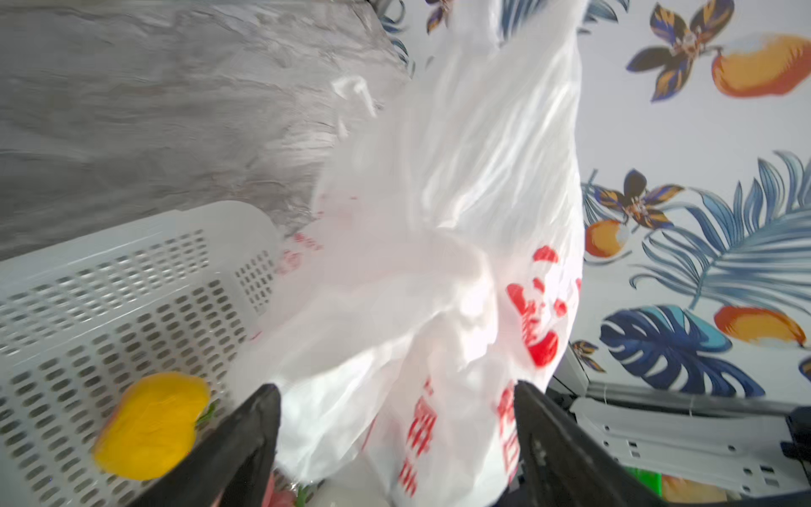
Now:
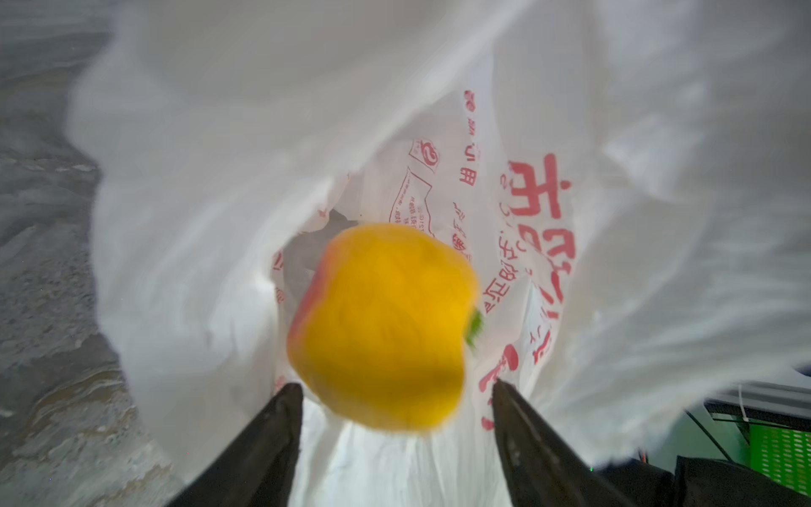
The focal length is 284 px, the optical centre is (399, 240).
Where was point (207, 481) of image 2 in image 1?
on the gripper
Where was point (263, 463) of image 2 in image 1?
on the gripper
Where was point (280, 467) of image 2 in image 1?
on the gripper
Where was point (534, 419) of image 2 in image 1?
on the gripper
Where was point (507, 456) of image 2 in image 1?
on the gripper
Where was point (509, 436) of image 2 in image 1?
on the gripper
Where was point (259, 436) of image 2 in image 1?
on the gripper
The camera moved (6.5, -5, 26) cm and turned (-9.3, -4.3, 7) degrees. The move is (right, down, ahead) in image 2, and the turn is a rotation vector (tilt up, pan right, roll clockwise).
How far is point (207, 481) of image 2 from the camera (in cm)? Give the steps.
In image 1: it moves with the camera, so can't triangulate
Depth by eye: about 5.9 cm
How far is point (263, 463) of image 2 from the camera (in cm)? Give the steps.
In image 1: it moves with the camera, so can't triangulate
Depth by eye: about 7.1 cm
